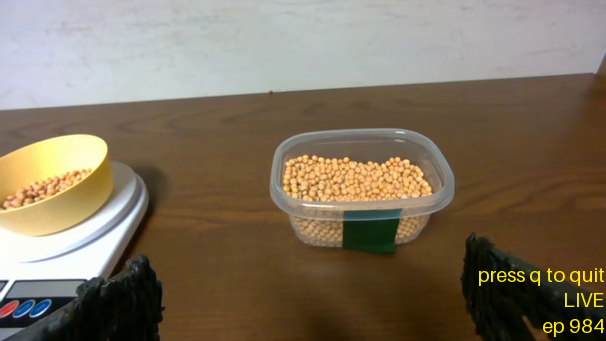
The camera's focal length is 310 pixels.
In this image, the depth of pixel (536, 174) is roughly 36.6 centimeters.
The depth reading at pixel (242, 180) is 39.4 centimeters.
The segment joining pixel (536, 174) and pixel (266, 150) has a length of 34.4 centimeters.
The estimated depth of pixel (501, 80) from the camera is 58.9 centimeters.
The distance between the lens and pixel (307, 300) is 25.8 centimeters.
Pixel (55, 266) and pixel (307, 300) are 22.8 centimeters apart.
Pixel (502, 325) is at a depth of 6.8 centimeters.
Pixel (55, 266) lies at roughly 27.4 centimeters from the camera.
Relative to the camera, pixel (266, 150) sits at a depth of 44.7 centimeters.
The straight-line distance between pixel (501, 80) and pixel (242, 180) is 53.6 centimeters.
